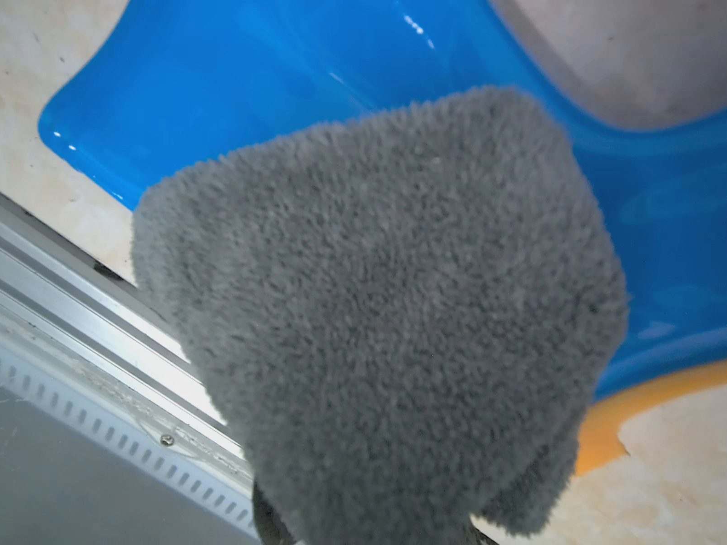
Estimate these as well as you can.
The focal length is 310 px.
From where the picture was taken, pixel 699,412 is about 170 mm away.
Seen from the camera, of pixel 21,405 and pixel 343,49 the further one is pixel 21,405.
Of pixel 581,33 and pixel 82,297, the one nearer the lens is pixel 581,33.
